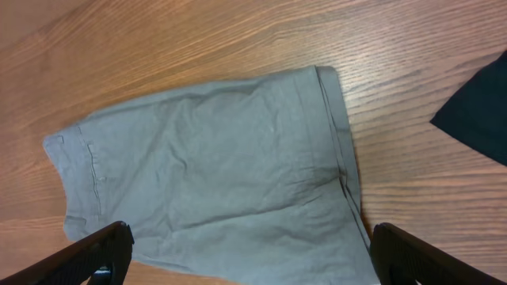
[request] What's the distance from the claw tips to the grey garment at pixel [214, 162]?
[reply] 28.1 cm
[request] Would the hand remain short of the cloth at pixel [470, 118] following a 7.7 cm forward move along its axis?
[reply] yes
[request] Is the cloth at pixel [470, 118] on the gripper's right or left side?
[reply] right
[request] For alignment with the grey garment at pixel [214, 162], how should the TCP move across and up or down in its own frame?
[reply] left: 5.5 cm; down: 11.0 cm
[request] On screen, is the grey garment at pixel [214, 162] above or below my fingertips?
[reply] above
